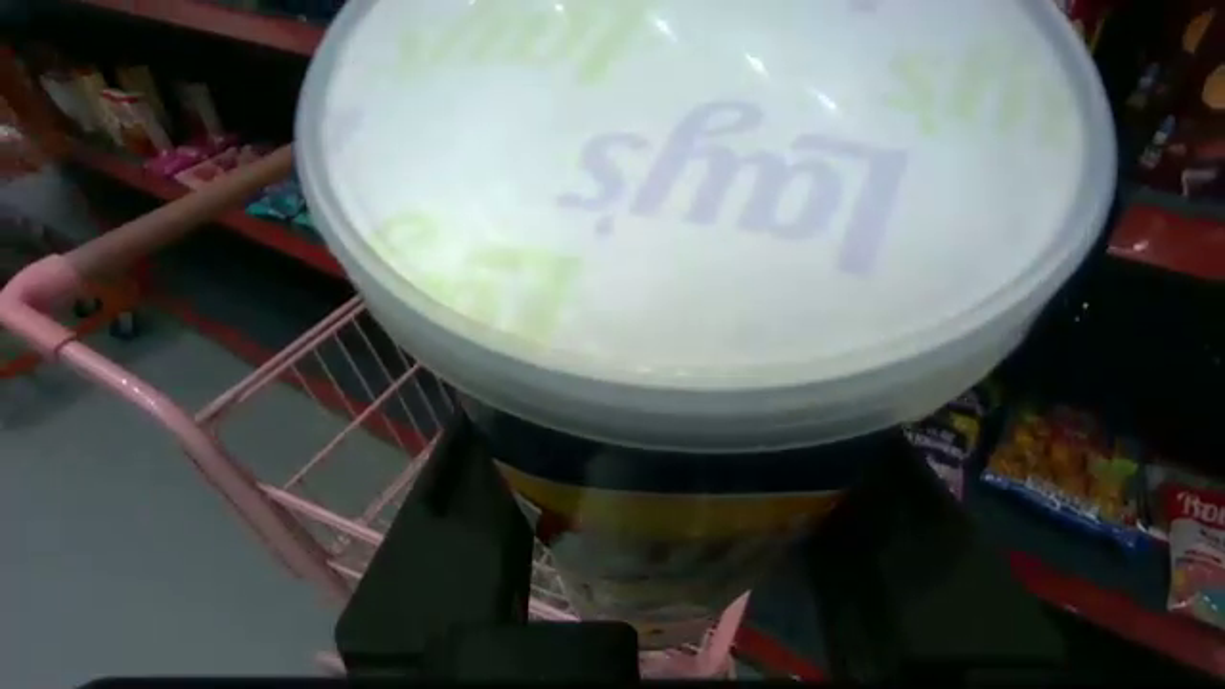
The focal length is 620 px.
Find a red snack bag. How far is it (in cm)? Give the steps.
Position in the image: (1193, 504)
Edge pixels: (1194, 488), (1194, 617)
Size in the image = 617 - 488 = 129 px
Real size: about 14.9 cm
Distance from the camera = focal length * real size / size in the image = 620 * 14.9 / 129 = 71.6 cm
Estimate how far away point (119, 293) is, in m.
1.750
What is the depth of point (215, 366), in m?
1.683
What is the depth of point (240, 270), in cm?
181.5
